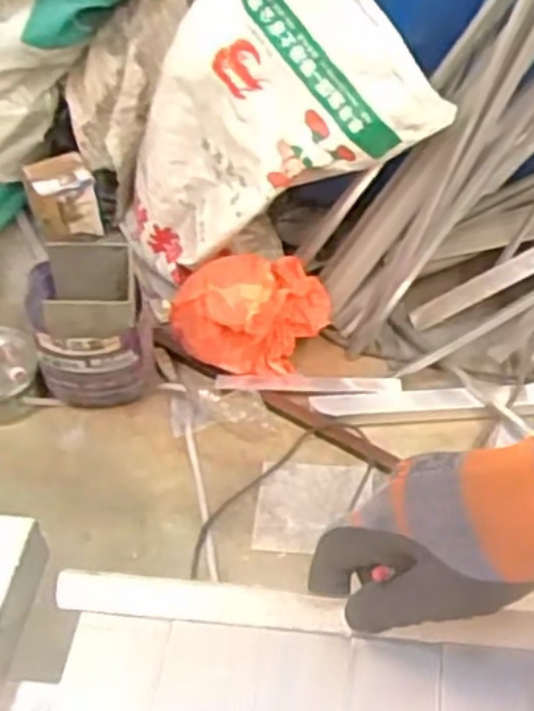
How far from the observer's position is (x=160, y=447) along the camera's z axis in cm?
153.5

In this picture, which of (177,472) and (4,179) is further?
(4,179)

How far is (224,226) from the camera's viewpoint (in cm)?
159.0

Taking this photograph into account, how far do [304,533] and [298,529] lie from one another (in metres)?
0.013

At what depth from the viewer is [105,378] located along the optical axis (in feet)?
5.021

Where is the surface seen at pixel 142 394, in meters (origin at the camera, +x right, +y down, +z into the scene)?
(-0.218, 0.073, 1.586)

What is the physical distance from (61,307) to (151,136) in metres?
0.403

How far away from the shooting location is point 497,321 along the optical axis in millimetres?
1565

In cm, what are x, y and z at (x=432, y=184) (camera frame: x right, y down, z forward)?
(29.4, -29.8, 154.6)

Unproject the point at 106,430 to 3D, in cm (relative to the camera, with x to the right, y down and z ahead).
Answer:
(-27.5, 13.4, 155.1)

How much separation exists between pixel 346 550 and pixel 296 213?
1472mm

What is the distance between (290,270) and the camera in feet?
5.177

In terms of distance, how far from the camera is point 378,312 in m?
1.655

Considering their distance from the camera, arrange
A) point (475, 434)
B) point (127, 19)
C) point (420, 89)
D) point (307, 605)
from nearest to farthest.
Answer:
point (307, 605)
point (420, 89)
point (475, 434)
point (127, 19)

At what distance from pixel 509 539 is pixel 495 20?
3.934 ft

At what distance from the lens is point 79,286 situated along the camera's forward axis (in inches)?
60.84

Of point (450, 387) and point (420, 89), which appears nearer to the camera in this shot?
point (420, 89)

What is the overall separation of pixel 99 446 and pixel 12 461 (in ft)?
0.482

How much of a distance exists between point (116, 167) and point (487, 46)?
736mm

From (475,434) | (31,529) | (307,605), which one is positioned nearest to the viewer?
(307,605)

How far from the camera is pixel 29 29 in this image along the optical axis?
1.621 metres

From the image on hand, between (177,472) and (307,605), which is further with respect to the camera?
(177,472)

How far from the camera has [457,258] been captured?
1688 mm
